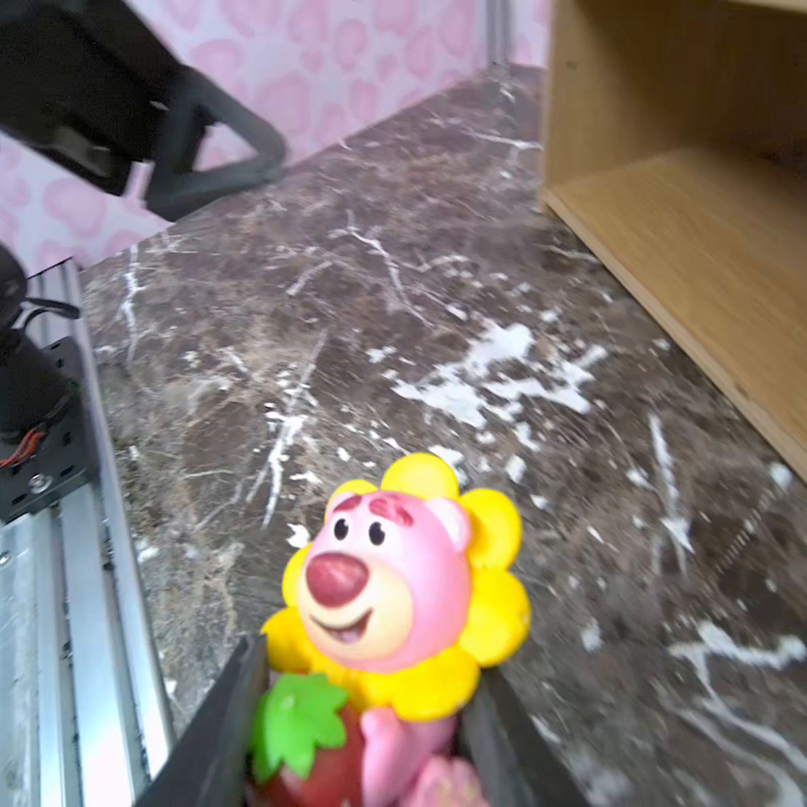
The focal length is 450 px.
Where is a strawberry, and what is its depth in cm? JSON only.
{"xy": [306, 738], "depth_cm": 6.7}
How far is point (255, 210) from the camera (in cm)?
57.5
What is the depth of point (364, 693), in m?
0.08
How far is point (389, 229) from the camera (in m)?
0.46
